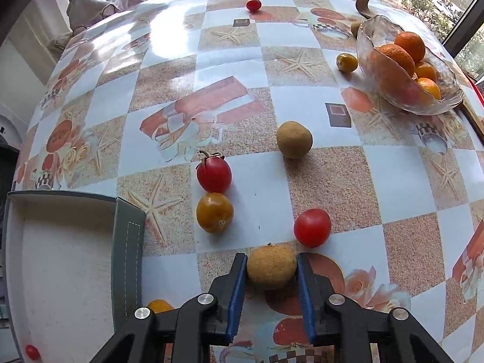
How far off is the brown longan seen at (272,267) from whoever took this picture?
~10.7 centimeters

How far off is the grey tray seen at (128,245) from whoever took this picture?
~10.5 centimeters

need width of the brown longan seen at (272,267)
~2.7 centimeters

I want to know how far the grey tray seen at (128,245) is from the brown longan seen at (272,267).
~8.7 centimeters

